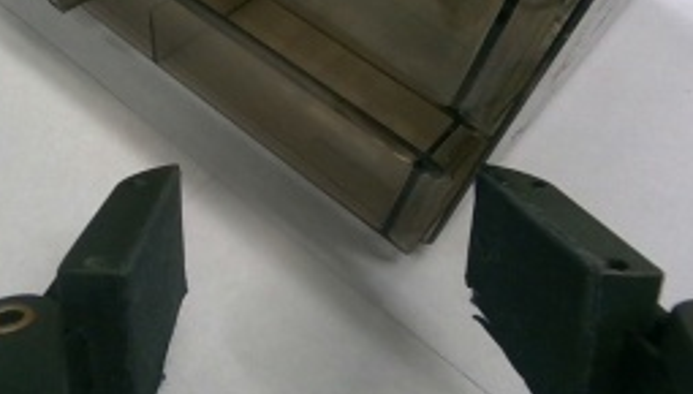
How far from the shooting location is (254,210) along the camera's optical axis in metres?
0.133

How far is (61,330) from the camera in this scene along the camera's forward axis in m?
0.058

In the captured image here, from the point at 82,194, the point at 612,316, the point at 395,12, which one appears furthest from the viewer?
the point at 82,194

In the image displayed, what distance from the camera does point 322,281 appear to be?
12.7 cm

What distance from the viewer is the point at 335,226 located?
135mm

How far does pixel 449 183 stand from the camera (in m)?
0.100

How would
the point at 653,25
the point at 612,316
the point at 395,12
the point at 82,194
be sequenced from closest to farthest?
the point at 612,316 < the point at 395,12 < the point at 82,194 < the point at 653,25

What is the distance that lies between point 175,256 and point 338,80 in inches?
1.91

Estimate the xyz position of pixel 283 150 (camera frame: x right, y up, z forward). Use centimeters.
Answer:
(-1.5, 1.1, 13.5)

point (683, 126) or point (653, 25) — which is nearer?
point (683, 126)

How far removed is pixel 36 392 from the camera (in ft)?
0.164

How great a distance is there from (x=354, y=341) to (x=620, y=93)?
109 mm

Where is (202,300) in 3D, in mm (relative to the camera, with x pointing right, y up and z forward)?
(-30, -21, 120)

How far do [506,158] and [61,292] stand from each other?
119 millimetres

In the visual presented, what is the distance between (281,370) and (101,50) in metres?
0.096

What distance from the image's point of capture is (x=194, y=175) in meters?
0.135

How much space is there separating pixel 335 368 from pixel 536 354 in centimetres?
4.5

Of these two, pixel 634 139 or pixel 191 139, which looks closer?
pixel 191 139

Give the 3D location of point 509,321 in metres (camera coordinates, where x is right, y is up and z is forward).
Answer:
(0.024, -0.018, 0.091)

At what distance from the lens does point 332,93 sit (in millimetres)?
116

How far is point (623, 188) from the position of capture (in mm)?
156

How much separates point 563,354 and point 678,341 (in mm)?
14

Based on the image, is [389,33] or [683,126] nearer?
[389,33]
